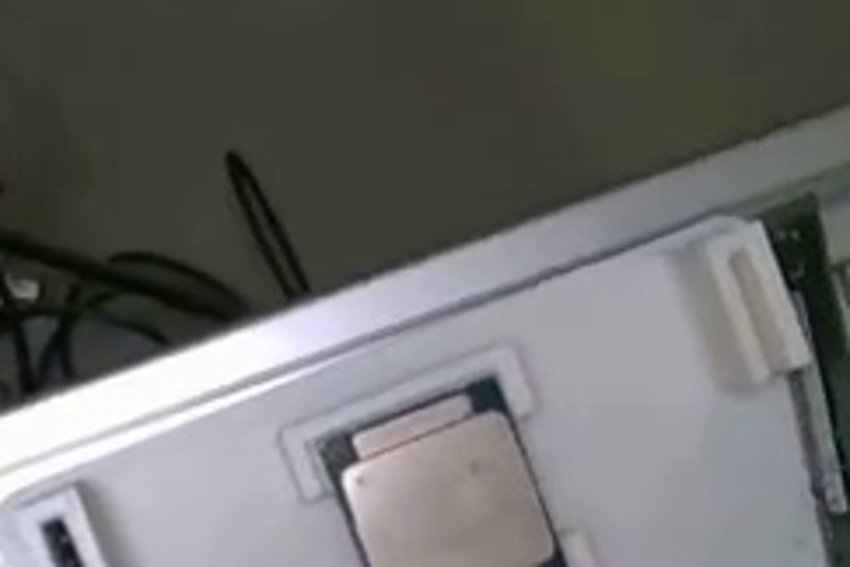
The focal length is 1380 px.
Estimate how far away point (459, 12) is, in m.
1.216
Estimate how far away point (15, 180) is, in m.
1.185
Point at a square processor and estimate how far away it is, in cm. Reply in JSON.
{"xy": [435, 484], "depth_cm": 31.7}
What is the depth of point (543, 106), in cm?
121.8
